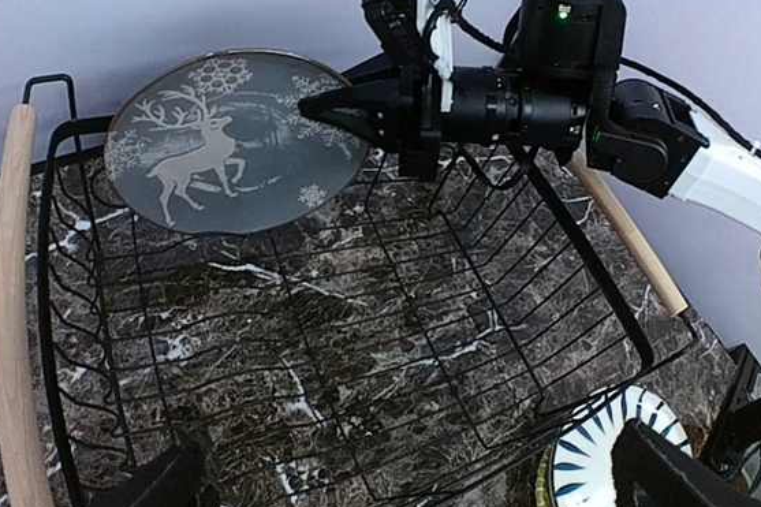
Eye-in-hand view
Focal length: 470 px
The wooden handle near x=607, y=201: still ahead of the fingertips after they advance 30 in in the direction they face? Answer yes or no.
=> No.
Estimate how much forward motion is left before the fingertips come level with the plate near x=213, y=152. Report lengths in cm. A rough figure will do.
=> 27 cm.
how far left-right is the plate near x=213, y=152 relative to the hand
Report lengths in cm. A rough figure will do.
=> 15 cm to the left.
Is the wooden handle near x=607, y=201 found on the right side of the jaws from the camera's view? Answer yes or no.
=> Yes.
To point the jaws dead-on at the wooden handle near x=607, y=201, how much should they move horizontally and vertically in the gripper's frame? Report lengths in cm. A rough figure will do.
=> 18 cm to the right; 7 cm down.
